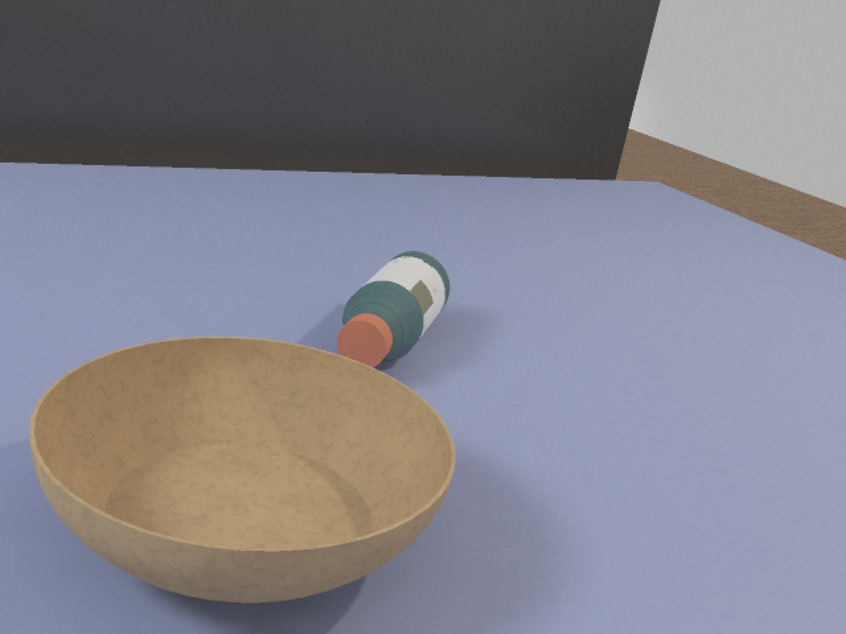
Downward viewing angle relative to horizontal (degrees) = 22
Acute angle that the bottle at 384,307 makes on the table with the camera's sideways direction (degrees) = 75
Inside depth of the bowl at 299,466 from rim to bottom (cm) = 4.4
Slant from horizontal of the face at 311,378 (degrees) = 70
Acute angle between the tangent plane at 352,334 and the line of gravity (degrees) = 0
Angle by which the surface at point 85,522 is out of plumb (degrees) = 10
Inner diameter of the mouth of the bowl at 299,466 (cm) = 16.6
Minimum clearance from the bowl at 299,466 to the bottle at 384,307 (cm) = 7.7
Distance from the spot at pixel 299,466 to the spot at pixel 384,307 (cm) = 14.2
